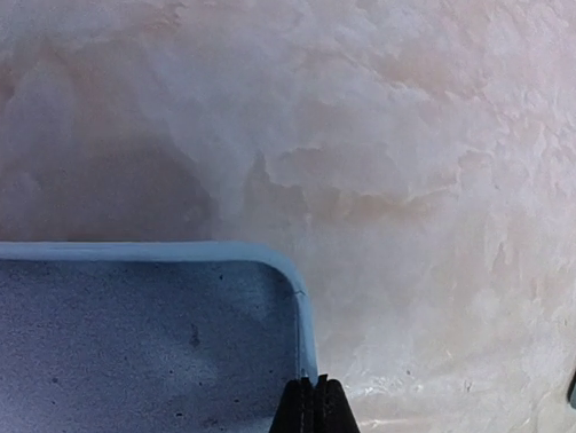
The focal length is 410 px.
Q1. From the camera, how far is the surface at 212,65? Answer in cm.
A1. The camera is 11.9 cm from the surface at 212,65.

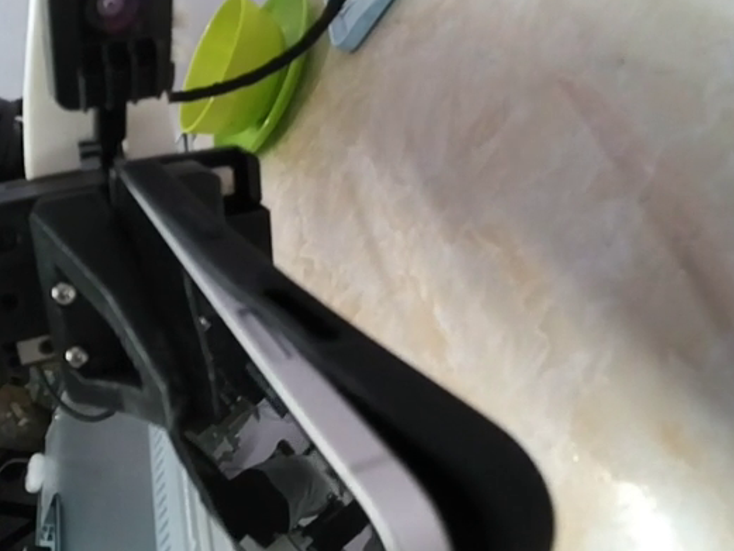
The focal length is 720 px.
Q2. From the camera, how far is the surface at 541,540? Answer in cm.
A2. The camera is 8.3 cm from the surface at 541,540.

